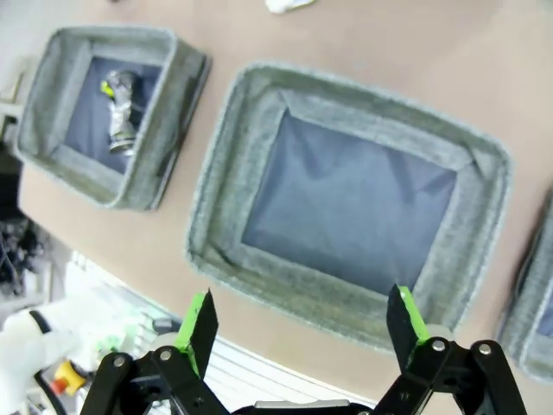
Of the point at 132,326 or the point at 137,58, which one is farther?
the point at 132,326

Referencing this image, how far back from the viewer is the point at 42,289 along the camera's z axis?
1690 mm

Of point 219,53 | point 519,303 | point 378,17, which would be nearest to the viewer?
point 519,303

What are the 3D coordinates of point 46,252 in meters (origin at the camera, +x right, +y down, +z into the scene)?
(-1.506, 0.259, 1.645)

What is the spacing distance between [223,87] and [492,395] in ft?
1.28

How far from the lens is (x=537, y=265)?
25.8cm

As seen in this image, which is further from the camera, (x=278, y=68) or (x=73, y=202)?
(x=73, y=202)

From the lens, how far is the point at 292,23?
1.127ft

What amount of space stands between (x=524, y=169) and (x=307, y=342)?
33.4 centimetres

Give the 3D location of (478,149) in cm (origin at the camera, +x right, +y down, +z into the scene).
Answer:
(19.7, -6.3, 26.4)

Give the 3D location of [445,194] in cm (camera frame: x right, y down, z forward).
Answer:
(18.1, -2.0, 30.9)

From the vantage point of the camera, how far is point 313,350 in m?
0.35

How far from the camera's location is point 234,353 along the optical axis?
53.2 centimetres

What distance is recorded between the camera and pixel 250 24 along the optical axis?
356 millimetres

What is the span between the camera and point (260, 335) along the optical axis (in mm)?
368

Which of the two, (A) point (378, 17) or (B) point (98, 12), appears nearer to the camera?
(A) point (378, 17)

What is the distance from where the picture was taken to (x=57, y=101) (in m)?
0.42

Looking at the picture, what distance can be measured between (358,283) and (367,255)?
0.03 meters

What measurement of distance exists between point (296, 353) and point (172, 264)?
7.64 inches

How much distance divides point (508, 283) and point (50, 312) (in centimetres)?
72.2

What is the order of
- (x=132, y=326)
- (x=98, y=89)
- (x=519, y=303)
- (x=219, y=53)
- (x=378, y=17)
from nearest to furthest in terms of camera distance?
(x=519, y=303)
(x=378, y=17)
(x=219, y=53)
(x=98, y=89)
(x=132, y=326)

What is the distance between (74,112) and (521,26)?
2.258 ft

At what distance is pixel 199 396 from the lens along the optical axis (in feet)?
0.24
